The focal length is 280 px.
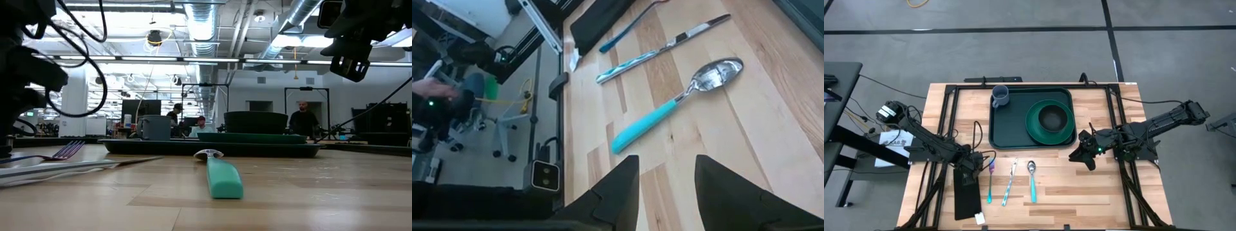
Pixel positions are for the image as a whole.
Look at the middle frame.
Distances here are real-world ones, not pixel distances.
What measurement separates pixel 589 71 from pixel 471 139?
3.432 m

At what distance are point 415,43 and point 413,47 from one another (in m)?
0.051

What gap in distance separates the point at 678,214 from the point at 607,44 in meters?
0.317

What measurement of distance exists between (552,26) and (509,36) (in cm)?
342.6

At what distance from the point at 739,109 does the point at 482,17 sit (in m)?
4.257

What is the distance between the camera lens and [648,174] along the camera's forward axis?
0.316 m

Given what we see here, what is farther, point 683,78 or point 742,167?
point 683,78

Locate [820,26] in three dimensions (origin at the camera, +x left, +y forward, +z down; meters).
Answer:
(-0.179, 0.229, -0.078)

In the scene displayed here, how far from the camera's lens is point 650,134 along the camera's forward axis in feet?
1.108

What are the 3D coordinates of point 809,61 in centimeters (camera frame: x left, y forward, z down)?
(-17.3, 23.7, -5.0)

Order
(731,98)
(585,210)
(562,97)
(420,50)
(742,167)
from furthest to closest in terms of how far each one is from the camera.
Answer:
(420,50)
(562,97)
(731,98)
(742,167)
(585,210)

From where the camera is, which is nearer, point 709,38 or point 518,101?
point 709,38

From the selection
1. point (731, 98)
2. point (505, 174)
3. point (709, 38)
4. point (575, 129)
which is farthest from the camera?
point (505, 174)

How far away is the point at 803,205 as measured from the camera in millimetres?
199

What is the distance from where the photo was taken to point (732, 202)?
0.226ft

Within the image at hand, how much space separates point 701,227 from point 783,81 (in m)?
0.156

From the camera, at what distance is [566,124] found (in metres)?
0.483

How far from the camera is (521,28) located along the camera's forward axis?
11.730ft

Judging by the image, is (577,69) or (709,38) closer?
(709,38)

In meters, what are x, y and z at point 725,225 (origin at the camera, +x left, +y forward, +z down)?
(-0.030, 0.074, 0.030)

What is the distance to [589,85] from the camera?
48.1 cm

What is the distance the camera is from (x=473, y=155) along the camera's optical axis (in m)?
3.180

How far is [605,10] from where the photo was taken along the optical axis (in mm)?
535
